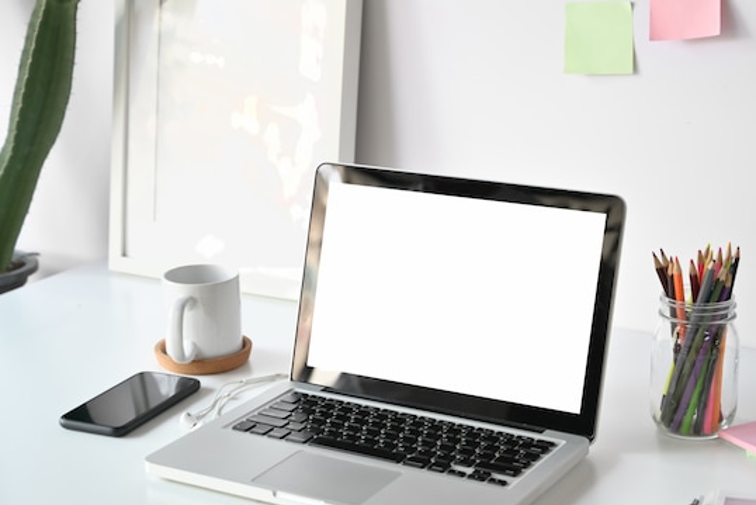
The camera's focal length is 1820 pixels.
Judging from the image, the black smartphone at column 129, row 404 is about 0.12 m long.
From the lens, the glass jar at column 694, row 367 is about 1.56 m away.
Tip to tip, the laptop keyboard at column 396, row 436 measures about 0.26 m.
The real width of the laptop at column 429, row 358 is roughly 0.31 m.
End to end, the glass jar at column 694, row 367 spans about 0.12 m.
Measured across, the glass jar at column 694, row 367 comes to 0.08 m.
